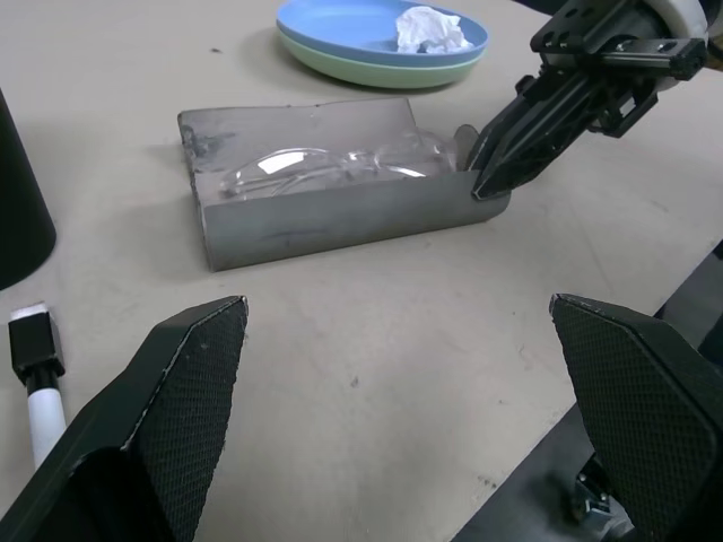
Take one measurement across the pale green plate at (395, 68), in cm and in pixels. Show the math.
Actual size ≈ 14.2 cm
Opposite edges: (293, 55), (464, 77)
Size in pixels = √((464 − 293)² + (77 − 55)²) = 172 px
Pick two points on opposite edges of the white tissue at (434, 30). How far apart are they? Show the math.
Actual size ≈ 5.7 cm
Opposite edges: (397, 30), (461, 30)
Size in pixels = 461 − 397 = 64 px
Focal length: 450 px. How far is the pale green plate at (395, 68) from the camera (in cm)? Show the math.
Distance from the camera = focal length × actual size ÷ size in pixels = 450 × 14.2 ÷ 172 = 37.2 cm
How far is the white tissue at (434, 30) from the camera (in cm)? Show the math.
Distance from the camera = focal length × actual size ÷ size in pixels = 450 × 5.7 ÷ 64 = 40.1 cm
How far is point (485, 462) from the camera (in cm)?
14.9
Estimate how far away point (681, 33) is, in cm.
18.8
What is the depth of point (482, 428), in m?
0.158
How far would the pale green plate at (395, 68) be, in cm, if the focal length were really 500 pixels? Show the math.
Distance from the camera = focal length × actual size ÷ size in pixels = 500 × 14.2 ÷ 172 = 41.3 cm
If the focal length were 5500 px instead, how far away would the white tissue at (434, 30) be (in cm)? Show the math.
Distance from the camera = focal length × actual size ÷ size in pixels = 5500 × 5.7 ÷ 64 = 489.8 cm
